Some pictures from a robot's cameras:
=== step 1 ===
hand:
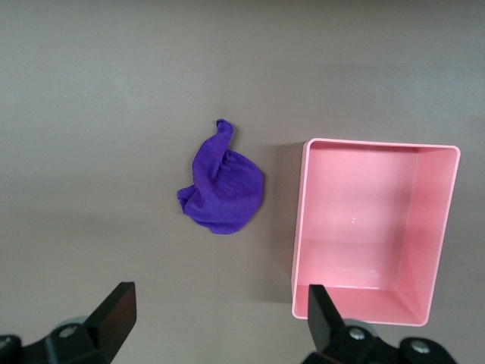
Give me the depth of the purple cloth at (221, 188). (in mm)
571 mm.
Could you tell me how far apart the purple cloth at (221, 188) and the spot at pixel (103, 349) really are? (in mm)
459 mm.
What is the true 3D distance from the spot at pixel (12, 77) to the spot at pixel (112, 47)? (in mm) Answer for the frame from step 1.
209 mm.
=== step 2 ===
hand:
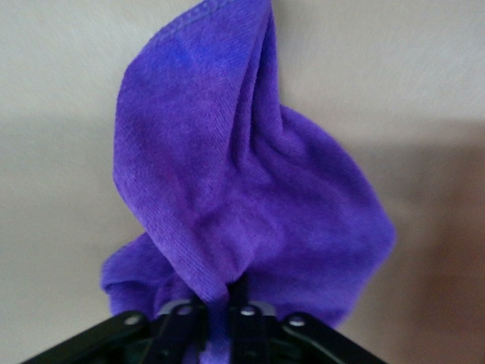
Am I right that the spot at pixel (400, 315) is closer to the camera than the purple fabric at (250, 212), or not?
No.
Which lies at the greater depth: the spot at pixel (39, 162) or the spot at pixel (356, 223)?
The spot at pixel (39, 162).
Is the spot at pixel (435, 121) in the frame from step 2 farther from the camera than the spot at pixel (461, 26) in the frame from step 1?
No.
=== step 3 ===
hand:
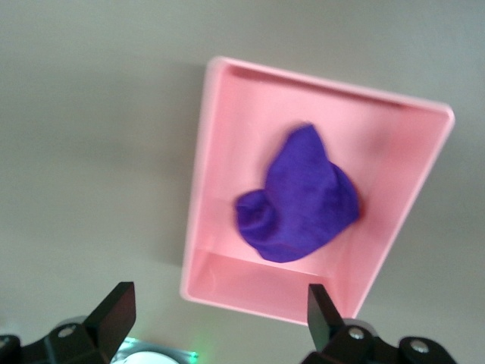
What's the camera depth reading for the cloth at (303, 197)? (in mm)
419 mm.
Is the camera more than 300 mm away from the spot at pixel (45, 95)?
Yes.
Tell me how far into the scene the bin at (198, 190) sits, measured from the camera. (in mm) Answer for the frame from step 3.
352 mm.
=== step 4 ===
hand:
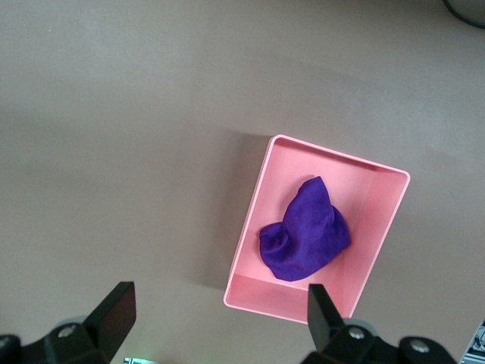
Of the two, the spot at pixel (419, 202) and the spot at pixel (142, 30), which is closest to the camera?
The spot at pixel (142, 30).
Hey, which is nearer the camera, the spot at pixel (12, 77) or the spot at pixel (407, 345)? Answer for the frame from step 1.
The spot at pixel (407, 345).
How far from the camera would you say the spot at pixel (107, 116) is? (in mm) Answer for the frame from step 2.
158 mm.
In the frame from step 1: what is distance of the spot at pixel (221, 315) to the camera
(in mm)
646 mm.
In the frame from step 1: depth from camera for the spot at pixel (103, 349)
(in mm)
115 mm.
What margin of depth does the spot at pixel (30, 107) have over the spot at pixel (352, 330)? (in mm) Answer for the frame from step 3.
318 mm.
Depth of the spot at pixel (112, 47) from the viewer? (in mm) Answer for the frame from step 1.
544 mm.
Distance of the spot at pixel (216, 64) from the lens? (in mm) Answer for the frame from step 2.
124 mm.
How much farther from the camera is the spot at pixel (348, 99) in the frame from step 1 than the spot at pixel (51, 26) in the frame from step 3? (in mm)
170 mm.
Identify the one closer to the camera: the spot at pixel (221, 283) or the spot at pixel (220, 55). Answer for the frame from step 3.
The spot at pixel (220, 55).
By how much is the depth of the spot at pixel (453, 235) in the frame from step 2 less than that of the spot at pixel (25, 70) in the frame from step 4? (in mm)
356 mm.
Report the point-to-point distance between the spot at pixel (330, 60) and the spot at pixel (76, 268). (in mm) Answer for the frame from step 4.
658 mm.
